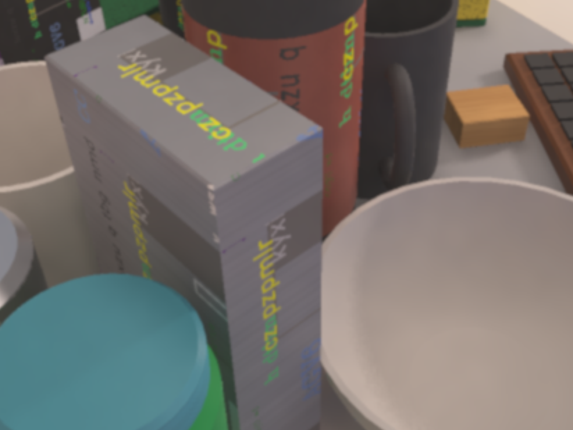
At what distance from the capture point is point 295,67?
309 millimetres

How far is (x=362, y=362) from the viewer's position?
0.35 meters

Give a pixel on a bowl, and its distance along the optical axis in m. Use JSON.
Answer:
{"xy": [506, 334], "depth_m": 0.379}

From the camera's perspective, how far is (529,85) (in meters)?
0.51

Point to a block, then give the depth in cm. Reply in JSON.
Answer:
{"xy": [486, 116], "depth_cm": 48.0}

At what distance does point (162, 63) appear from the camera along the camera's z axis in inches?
9.71

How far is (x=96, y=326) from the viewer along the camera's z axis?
0.723ft

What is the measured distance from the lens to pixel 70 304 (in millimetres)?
227

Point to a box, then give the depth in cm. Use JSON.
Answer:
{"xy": [209, 223], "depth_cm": 21.5}

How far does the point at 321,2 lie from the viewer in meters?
0.29
